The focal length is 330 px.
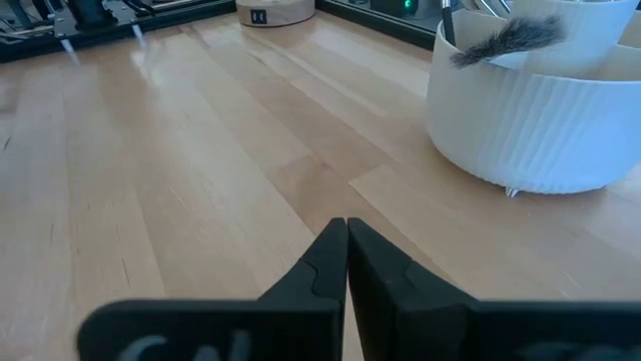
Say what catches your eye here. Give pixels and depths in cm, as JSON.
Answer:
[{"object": "ribbed white compartmented cup", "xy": [530, 119], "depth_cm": 16.0}]

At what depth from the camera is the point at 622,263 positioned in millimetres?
166

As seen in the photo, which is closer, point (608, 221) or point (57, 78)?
point (608, 221)

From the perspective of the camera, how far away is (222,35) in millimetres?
414

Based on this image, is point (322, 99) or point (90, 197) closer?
point (90, 197)

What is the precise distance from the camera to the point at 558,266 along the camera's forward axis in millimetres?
167

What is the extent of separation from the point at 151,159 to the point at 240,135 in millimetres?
67

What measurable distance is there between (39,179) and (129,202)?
78 mm

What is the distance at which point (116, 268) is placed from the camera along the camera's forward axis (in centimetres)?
17.2

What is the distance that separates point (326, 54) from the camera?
0.36 m

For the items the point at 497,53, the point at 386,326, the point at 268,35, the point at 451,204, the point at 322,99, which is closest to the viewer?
the point at 386,326

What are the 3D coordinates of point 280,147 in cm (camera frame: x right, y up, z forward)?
(-2.8, 2.3, 24.3)

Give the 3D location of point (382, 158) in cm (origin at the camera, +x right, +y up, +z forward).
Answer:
(4.5, 1.4, 23.0)

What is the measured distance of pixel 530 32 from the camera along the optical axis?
129 millimetres

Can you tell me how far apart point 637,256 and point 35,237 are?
0.33 meters

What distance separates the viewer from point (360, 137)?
0.816ft

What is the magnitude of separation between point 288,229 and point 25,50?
0.41 meters

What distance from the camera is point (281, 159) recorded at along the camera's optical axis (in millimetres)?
232
